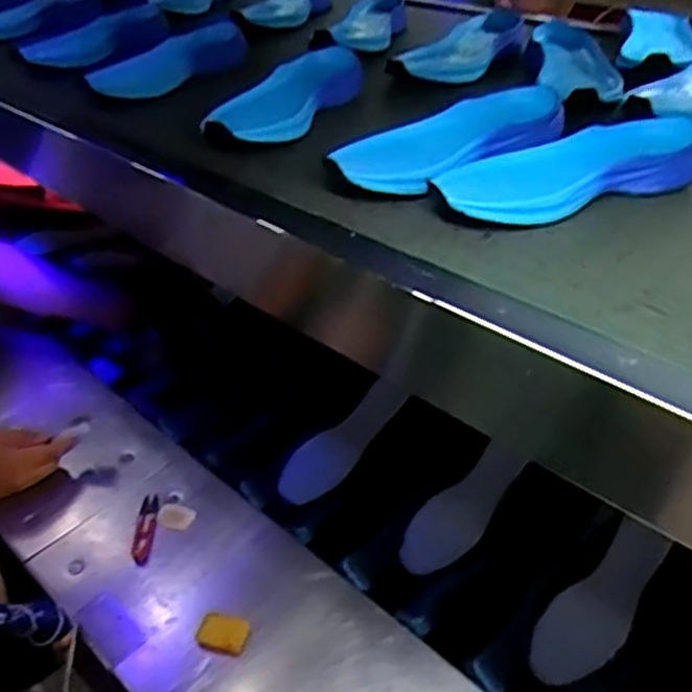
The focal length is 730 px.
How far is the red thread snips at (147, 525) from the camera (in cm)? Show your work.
Edge pixels: (152, 494), (138, 566)
Physical span ~ 9.0 cm
Apparent span = sqrt((152 - 138)**2 + (566 - 494)**2) = 73 px
Distance from the camera = focal length * physical span / apparent span = 730 * 9.0 / 73 = 90.0 cm
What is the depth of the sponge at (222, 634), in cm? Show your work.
Edge pixels: (197, 628), (248, 639)
Physical span ~ 5.5 cm
Apparent span = sqrt((248 - 197)**2 + (639 - 628)**2) = 52 px
Distance from the camera = focal length * physical span / apparent span = 730 * 5.5 / 52 = 77.2 cm
